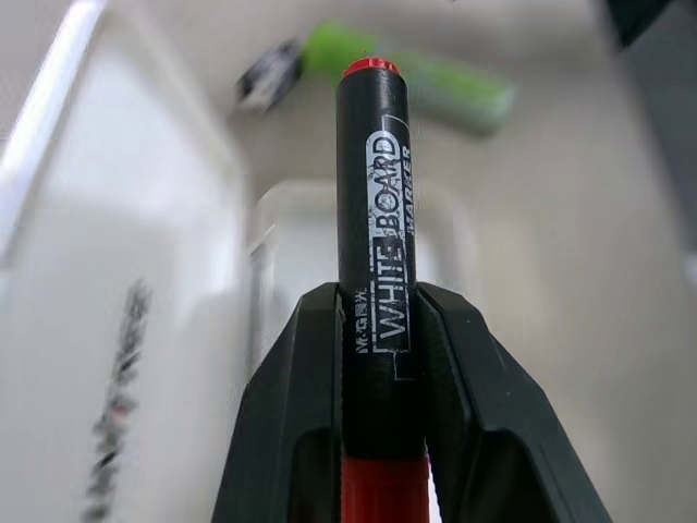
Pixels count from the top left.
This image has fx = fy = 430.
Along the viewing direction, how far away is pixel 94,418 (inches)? 4.1 in.
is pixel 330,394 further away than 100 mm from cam No.
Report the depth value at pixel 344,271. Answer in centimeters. 9.2 cm.
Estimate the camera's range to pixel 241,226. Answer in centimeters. 18.5 cm.
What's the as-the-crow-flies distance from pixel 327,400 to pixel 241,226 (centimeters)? 13.6 cm.
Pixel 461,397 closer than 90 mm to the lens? Yes.
